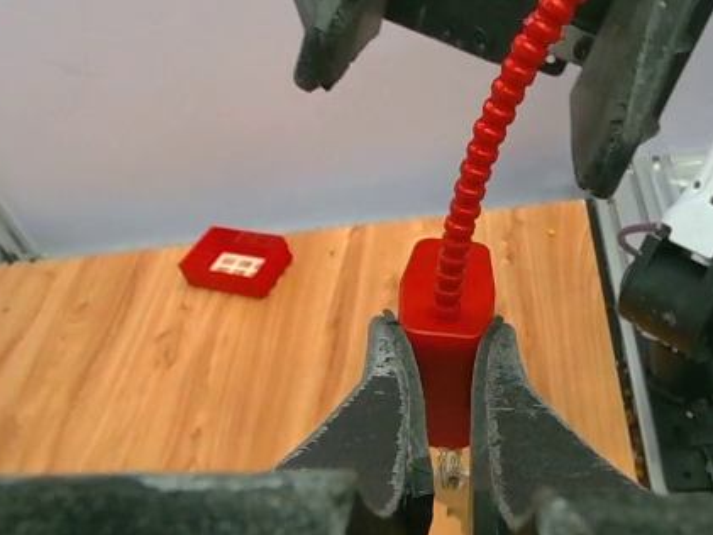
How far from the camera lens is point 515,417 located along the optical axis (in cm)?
9.6

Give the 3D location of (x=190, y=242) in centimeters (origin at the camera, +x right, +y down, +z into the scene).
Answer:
(-20.3, -3.2, 95.8)

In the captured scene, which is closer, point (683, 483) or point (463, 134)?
point (683, 483)

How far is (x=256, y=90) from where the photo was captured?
79.6cm

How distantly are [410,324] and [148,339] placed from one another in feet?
2.222

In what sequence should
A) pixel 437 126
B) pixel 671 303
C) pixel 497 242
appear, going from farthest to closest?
1. pixel 437 126
2. pixel 497 242
3. pixel 671 303

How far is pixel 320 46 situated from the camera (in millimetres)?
130

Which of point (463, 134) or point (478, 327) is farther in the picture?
point (463, 134)

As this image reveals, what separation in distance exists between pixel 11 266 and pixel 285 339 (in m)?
0.402

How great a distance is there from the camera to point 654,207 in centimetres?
72.5

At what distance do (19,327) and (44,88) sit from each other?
0.256 m

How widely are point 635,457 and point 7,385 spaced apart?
1.972 feet

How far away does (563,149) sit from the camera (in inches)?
31.44

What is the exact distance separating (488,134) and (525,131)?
2.322 ft

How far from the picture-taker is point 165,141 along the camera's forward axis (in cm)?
85.6

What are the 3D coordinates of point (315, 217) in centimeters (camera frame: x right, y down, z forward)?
(-4.5, -6.1, 90.7)

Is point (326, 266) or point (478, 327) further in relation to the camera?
point (326, 266)

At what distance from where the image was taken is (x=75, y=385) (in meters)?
0.752

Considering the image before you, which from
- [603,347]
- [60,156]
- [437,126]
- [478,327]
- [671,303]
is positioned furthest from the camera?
[60,156]

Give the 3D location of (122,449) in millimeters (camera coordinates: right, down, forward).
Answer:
(-200, 158, 676)

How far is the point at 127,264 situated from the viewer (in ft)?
2.864

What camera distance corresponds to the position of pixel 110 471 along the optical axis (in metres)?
0.662

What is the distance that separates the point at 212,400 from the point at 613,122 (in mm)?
610
